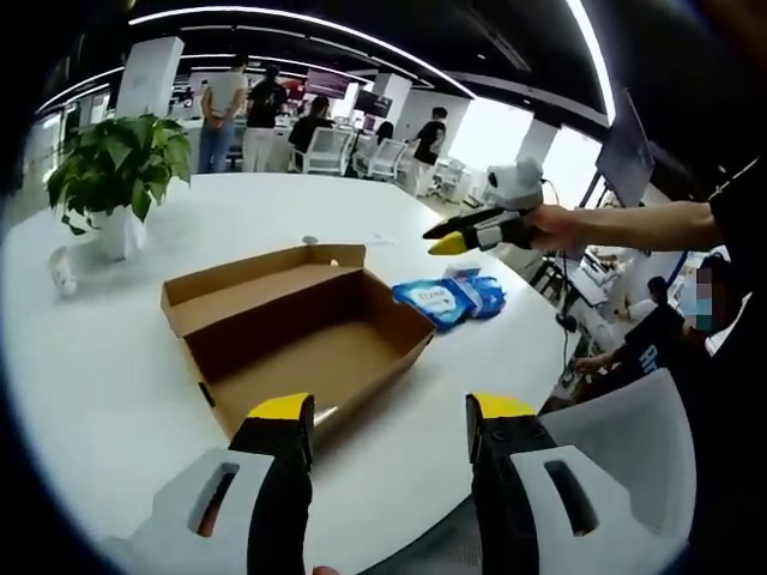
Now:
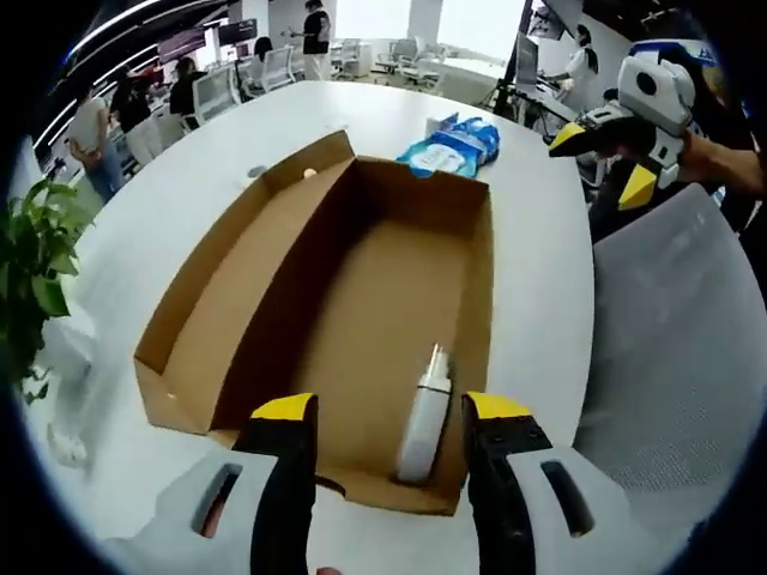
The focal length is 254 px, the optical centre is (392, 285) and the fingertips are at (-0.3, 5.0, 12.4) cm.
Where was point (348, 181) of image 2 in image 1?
[346, 281]
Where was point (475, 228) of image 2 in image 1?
[406, 353]
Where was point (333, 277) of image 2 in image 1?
[303, 334]
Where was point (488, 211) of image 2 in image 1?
[421, 347]
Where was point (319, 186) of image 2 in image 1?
[328, 273]
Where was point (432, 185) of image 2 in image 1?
[398, 310]
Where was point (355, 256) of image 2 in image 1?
[323, 332]
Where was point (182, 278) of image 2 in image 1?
[218, 271]
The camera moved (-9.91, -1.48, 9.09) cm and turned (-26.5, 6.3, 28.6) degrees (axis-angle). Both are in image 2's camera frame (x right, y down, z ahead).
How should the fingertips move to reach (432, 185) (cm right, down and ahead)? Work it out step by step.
Same point in image 1: (398, 310)
Lens distortion: small
With the camera's turn undone = (398, 310) rotated by (26.5, -6.3, -28.6) degrees = (352, 194)
Shift in x = 352 − 432 = -80 px
Pixels from centre = 352 − 392 = -40 px
Depth = (focal length × move right − pixels from centre × move ahead) / shift = (254 × (-9.91) − (-40) × 9.09) / (-80) = (-2517.14 − (-363.6)) / (-80) = -2153.54 / (-80) = 26.9 cm
Right of the camera ≈ 4.5 cm
Down from the camera ≈ -11.4 cm
Offset = (right, down, depth) − fingertips = (4.5, -11.4, 26.9) − (-0.3, 5.0, 12.4) = (4.8, -16.4, 14.5) cm
Between the fingers? no
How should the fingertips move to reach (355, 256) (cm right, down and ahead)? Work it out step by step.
Same point in image 1: (323, 332)
Lens distortion: small
With the camera's turn undone = (323, 332) rotated by (26.5, -6.3, -28.6) degrees = (296, 253)
Shift in x = 296 − 355 = -59 px
Pixels from centre = 296 − 392 = -96 px
Depth = (focal length × move right − pixels from centre × move ahead) / shift = (254 × (-9.91) − (-96) × 9.09) / (-59) = (-2517.14 − (-872.64)) / (-59) = -1644.5 / (-59) = 27.9 cm
Right of the camera = (x − centre x) × depth / focal length = (355 − 392) × 27.9 / 254 = -4.1 cm
Down from the camera = (y − centre y) × depth / focal length = (256 − 285) × 27.9 / 254 = -3.2 cm
Offset = (right, down, depth) − fingertips = (-4.1, -3.2, 27.9) − (-0.3, 5.0, 12.4) = (-3.8, -8.2, 15.5) cm
Between the fingers? no
